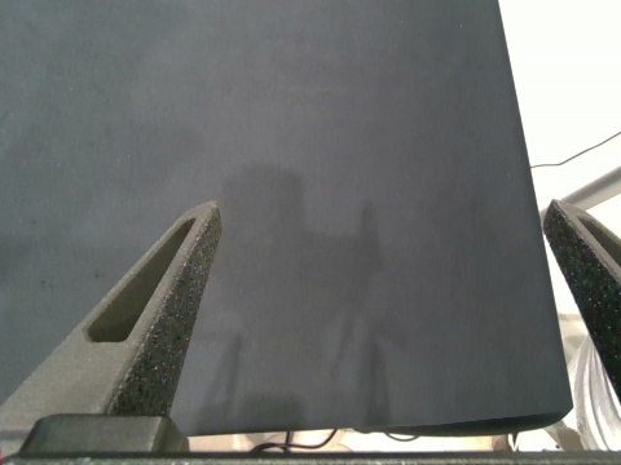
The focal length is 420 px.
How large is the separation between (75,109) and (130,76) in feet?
0.16

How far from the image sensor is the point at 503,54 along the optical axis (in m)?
0.42

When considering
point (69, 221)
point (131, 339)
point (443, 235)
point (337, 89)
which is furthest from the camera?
point (337, 89)

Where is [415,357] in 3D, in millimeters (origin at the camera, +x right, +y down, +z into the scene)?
(81, 96, 316)

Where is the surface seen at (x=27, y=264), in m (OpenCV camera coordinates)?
(-0.189, 0.022, 0.298)

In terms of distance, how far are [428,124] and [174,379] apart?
349 millimetres

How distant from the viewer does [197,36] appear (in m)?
0.38

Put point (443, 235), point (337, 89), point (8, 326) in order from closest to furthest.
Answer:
point (8, 326) → point (443, 235) → point (337, 89)

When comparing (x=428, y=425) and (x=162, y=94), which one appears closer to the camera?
(x=428, y=425)

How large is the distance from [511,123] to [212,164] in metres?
0.29

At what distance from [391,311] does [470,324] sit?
0.07 meters

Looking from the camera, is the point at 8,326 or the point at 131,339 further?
the point at 8,326

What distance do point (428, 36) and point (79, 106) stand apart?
325 mm

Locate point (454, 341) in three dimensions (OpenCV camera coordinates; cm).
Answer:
(11.5, 8.7, 32.4)

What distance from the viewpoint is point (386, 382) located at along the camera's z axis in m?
0.31

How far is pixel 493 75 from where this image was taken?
414 mm

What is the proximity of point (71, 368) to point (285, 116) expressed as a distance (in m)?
0.32

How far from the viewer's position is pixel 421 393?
307mm

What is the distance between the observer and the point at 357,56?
396 millimetres

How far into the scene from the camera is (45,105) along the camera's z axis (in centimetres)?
33.5

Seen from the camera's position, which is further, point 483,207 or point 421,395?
point 483,207

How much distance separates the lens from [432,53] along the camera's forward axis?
0.41 m

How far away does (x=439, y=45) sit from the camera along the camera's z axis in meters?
0.42
